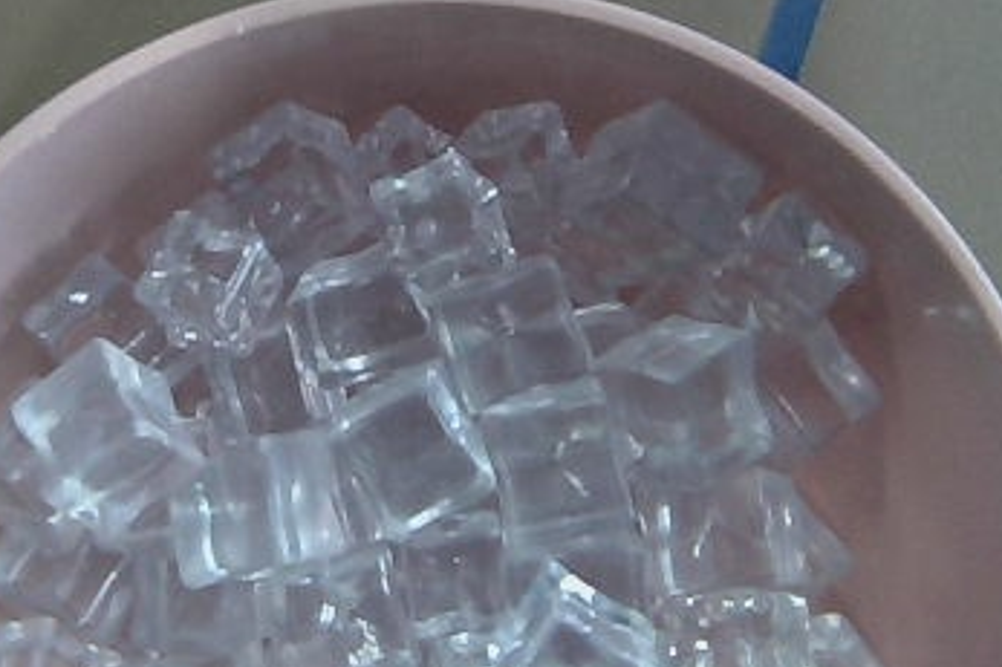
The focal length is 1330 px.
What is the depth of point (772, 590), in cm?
23.4
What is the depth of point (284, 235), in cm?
24.7
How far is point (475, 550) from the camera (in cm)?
23.8
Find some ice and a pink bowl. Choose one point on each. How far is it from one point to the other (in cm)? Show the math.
Ice: pixel (108, 437), depth ≈ 22.2 cm
Pink bowl: pixel (948, 495), depth ≈ 23.2 cm
Gap across the image ≈ 14.5 cm
Depth gap = 23.2 - 22.2 = 1.0 cm
Straight-line distance = √(gap across the image² + depth gap²) = √(14.5² + 1.0²) = 14.5 cm
